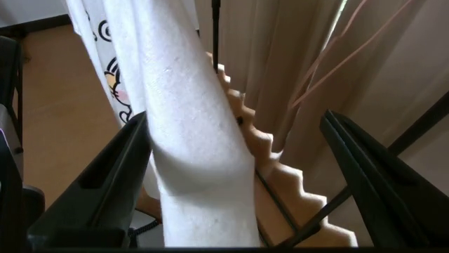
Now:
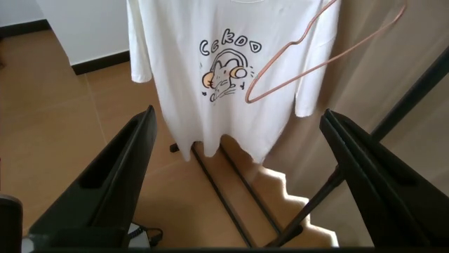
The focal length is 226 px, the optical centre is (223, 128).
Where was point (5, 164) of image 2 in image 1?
[31, 154]
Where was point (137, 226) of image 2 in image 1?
[153, 219]
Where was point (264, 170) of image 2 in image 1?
[281, 166]
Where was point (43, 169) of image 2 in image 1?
[64, 159]
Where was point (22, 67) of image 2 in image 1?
[46, 60]
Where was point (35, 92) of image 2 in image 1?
[57, 85]
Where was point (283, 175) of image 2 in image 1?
[300, 172]
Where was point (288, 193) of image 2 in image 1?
[305, 190]
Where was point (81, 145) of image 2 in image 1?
[100, 137]
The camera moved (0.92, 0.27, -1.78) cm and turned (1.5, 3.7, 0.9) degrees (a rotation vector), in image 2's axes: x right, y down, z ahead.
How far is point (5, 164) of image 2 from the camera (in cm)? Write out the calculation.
In image 1: (31, 154)
Lens distortion: too large to triangulate
Depth ≈ 125.1 cm
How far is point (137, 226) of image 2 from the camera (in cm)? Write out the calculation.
In image 1: (153, 219)
Lens distortion: small
Corrected for the turn = (153, 219) rotated by (-1.5, -3.7, -0.9) degrees = (137, 229)
Disparity in y = 229 − 226 = 3 px, too small to triangulate
Depth ≈ 87.1 cm
